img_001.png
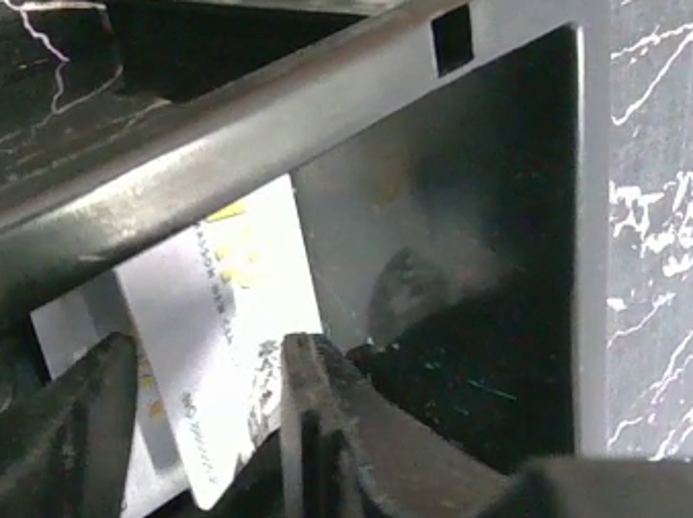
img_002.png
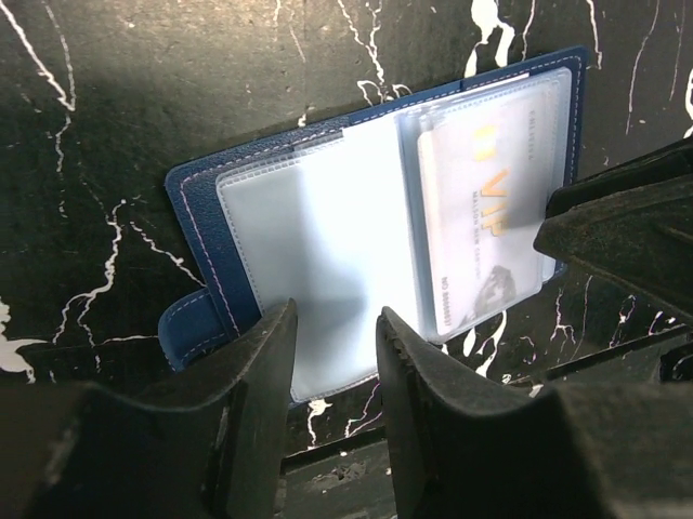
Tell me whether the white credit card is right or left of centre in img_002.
Right.
